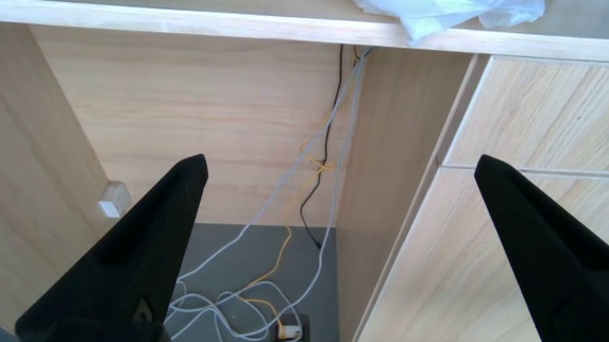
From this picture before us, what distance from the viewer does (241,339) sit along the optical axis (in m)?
1.048

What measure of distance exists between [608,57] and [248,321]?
1052 millimetres

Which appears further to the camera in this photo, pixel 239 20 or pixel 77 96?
pixel 77 96

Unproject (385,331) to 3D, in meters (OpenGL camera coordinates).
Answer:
(0.170, -0.332, -0.720)

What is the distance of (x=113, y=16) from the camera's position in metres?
0.267

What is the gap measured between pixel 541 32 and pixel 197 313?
3.638 feet

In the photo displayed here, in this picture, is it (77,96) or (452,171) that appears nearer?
(452,171)

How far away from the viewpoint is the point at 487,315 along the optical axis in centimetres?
64.4

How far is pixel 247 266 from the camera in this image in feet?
3.888

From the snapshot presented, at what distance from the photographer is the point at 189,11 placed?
0.860ft

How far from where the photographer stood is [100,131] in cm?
101.9

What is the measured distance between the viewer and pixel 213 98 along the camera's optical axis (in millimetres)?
928

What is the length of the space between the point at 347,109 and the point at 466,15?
2.276 ft

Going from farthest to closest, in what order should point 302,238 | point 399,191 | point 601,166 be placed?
point 302,238
point 399,191
point 601,166

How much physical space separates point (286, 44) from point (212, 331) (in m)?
0.837

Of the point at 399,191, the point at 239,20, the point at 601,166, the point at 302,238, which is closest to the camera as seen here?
the point at 239,20

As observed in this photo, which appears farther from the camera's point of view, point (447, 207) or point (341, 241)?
point (341, 241)

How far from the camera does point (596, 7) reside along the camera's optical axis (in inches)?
12.52

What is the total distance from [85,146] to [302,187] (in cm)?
62.9

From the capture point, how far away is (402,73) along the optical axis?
53.2 cm

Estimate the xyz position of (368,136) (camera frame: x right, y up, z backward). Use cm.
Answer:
(14.1, 7.3, -75.8)

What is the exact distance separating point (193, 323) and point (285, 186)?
19.52 inches

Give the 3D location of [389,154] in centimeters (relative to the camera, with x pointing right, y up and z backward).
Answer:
(14.3, 2.6, -58.0)
